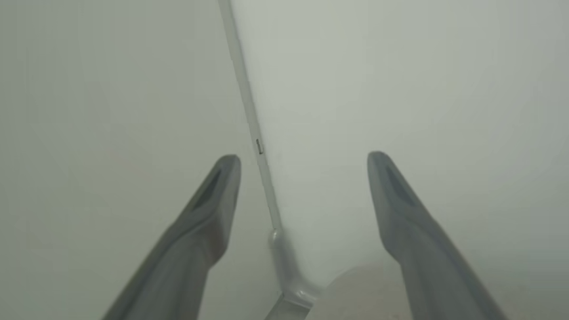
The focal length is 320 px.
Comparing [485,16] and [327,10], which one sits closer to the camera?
[485,16]

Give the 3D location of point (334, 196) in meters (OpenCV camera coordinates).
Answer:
(0.105, 0.077, 0.679)

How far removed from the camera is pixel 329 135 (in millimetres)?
624

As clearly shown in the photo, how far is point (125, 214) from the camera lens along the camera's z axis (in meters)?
0.486

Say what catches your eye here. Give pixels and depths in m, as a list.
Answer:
- wall [491, 45]: 0.418 m
- corner strip [239, 65]: 0.645 m

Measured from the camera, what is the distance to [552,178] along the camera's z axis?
43.9 cm

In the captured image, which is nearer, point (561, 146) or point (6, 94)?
point (6, 94)

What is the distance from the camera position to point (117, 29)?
1.486 ft

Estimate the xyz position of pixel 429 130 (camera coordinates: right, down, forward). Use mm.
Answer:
(242, -50, 515)

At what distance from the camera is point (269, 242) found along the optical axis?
76.6cm

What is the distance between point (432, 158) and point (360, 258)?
0.965 feet

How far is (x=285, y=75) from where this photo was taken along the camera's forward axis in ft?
2.046

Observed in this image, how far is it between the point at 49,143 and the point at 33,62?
0.313 ft

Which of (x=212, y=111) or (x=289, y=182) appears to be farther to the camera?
(x=289, y=182)

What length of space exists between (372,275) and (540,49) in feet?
1.289

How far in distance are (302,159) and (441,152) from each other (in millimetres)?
282

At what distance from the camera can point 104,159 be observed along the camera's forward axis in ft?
1.500

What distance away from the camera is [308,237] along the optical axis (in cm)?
76.6
